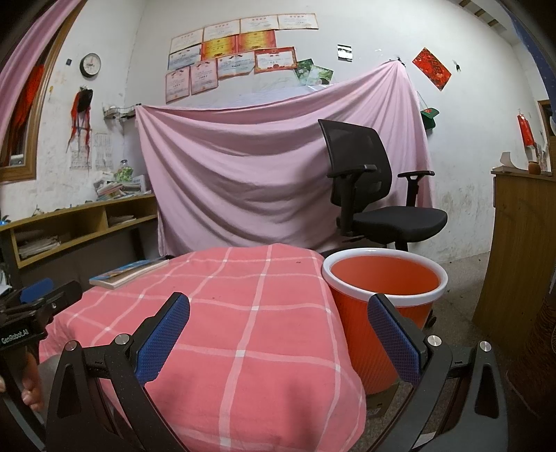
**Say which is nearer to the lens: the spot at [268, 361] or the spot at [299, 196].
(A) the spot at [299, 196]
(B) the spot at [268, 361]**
B

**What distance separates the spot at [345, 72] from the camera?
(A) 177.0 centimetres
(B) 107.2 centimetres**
B

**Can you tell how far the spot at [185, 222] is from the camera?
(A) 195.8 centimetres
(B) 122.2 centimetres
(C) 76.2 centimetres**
B

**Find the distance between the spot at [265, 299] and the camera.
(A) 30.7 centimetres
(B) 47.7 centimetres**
A

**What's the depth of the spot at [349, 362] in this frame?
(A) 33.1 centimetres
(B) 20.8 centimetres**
B

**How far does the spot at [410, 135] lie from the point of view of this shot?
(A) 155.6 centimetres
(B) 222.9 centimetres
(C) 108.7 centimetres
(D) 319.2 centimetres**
C

